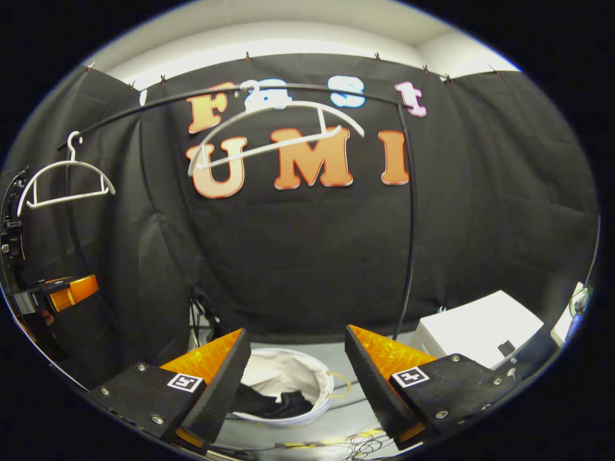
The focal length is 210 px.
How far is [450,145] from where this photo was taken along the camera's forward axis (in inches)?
35.91

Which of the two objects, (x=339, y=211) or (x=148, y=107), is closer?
(x=148, y=107)

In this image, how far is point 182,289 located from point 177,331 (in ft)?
1.326

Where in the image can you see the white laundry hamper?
[321,392]

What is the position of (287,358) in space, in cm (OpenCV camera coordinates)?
(-6.8, 57.6, 66.2)

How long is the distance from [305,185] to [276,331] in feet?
3.460

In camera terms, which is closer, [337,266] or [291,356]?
[291,356]

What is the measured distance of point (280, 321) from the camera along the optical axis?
1.176 metres

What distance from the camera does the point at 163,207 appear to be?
887 mm

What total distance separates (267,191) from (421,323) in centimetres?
94.0

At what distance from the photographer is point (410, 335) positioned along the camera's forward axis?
3.831ft

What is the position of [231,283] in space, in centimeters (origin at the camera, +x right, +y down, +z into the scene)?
(-44.0, 35.6, 110.4)

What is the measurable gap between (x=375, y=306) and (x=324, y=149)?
41.23 inches

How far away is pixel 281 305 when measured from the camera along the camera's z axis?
1.136 metres

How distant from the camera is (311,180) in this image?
3.145 feet

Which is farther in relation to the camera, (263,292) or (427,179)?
(263,292)

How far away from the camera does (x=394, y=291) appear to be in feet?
3.625

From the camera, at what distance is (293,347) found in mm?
1188
